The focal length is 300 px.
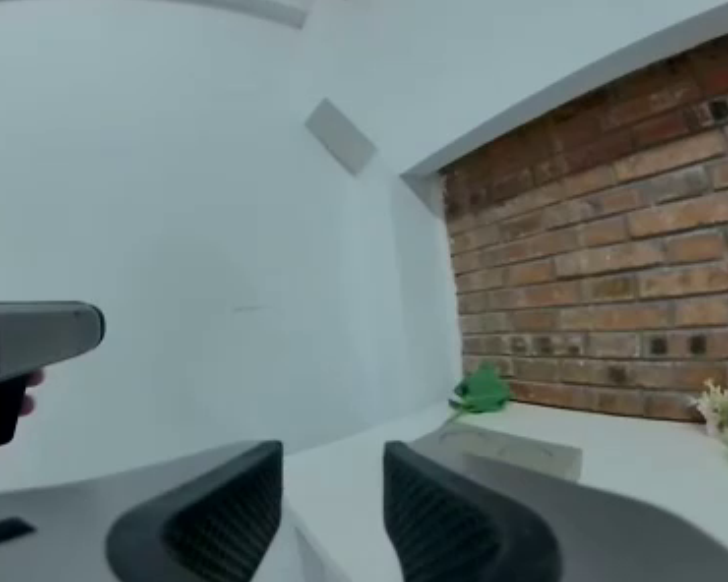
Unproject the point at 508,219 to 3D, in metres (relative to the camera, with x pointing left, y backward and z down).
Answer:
(-0.374, -0.727, -0.184)

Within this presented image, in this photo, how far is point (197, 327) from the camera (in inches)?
24.29

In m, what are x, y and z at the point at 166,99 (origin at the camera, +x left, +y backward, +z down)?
(0.529, -0.626, -0.534)

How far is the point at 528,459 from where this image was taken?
1.175 ft

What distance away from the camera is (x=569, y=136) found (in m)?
0.573

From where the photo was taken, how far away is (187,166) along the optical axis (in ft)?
2.123

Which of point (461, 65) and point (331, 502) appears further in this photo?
point (461, 65)

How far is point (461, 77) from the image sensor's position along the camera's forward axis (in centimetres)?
61.3

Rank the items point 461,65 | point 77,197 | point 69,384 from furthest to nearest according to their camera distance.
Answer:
point 461,65 > point 77,197 > point 69,384

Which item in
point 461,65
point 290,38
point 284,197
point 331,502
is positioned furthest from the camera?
point 290,38

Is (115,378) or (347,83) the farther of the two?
(347,83)

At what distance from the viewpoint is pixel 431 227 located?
0.878 metres

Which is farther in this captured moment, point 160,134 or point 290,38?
point 290,38

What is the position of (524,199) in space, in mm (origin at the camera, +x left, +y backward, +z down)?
(-401, -688, -226)

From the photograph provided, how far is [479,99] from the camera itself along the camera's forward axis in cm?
59.0

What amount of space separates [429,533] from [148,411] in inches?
27.47

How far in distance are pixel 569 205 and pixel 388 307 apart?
51.0 centimetres

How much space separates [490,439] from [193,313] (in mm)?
653

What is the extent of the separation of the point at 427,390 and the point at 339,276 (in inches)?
15.95

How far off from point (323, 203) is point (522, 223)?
0.544 metres

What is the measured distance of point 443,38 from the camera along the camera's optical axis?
624 millimetres

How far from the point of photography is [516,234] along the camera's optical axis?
0.712 meters

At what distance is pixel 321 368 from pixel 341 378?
6.8cm
